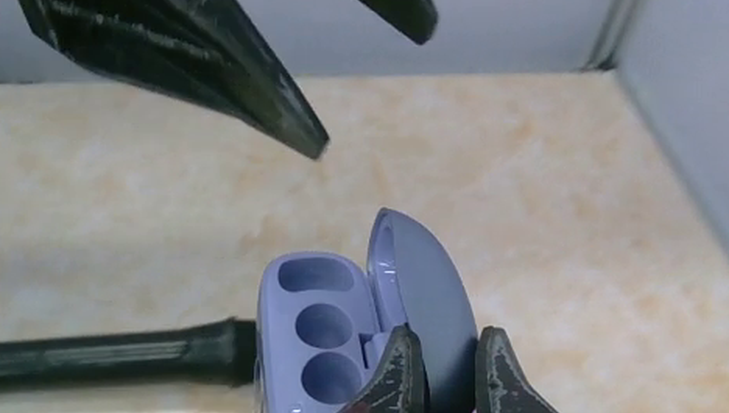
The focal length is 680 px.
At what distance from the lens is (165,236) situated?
1.896ft

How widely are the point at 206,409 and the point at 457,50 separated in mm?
521

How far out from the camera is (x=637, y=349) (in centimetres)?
53.9

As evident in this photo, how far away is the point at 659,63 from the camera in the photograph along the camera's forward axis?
759 mm

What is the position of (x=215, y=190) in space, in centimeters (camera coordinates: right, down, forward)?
(-12.5, -1.2, 61.5)

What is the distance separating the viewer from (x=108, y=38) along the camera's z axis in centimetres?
20.6

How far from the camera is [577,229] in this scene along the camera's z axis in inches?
24.57

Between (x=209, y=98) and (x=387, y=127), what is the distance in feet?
1.610

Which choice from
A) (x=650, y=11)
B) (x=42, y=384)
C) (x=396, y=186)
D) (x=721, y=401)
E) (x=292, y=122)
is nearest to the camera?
(x=292, y=122)

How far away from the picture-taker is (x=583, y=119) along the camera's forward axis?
73.5cm

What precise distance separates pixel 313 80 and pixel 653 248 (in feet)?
1.269

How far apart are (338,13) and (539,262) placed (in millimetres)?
351

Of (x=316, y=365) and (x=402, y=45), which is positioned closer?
(x=316, y=365)

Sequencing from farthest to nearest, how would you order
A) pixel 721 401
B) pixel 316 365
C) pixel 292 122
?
pixel 721 401 → pixel 292 122 → pixel 316 365

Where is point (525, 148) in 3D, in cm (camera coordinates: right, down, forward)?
(16.9, -6.0, 69.2)

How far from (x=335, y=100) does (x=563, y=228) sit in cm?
26.5

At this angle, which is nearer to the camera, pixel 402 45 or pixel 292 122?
pixel 292 122

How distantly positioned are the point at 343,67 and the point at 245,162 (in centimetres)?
21.6

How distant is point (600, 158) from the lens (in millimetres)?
696

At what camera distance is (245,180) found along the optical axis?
2.058ft

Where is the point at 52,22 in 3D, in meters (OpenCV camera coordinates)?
(-0.081, -0.048, 0.197)

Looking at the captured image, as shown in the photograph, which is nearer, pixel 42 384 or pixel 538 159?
pixel 42 384

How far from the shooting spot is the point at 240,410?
1.584ft
